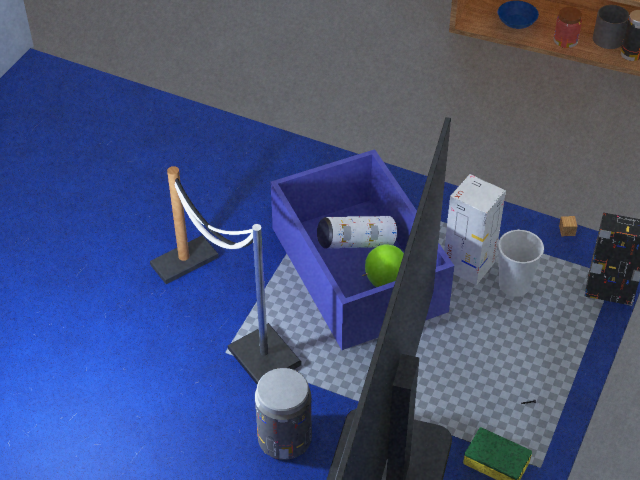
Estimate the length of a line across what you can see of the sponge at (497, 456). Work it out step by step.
Physical size ≈ 8.9 cm
Endpoints: (470, 444), (524, 469)
Size in the image = √((524 − 470)² + (469 − 444)²) = 60 px
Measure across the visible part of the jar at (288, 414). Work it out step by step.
Physical size ≈ 8.2 cm
Endpoints: (256, 414), (311, 414)
Size in the image = 311 − 256 = 55 px
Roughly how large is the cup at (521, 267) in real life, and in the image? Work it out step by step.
Physical size ≈ 11.2 cm
Endpoints: (521, 230), (521, 295)
Size in the image = 295 − 230 = 65 px
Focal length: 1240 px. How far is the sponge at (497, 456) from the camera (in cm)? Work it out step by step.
Depth = focal length × physical size / size in the image = 1240 × 8.9 / 60 = 183.9 cm
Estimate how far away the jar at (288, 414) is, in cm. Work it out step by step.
Depth = focal length × physical size / size in the image = 1240 × 8.2 / 55 = 184.9 cm
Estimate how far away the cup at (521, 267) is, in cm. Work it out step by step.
Depth = focal length × physical size / size in the image = 1240 × 11.2 / 65 = 213.7 cm
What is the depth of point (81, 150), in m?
2.373
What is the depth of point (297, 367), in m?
2.022
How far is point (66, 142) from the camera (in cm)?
238.8
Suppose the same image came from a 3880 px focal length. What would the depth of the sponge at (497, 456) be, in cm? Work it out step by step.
Depth = focal length × physical size / size in the image = 3880 × 8.9 / 60 = 575.5 cm
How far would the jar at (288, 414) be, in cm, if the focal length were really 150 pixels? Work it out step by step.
Depth = focal length × physical size / size in the image = 150 × 8.2 / 55 = 22.4 cm
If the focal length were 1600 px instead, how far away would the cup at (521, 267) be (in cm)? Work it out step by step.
Depth = focal length × physical size / size in the image = 1600 × 11.2 / 65 = 275.7 cm
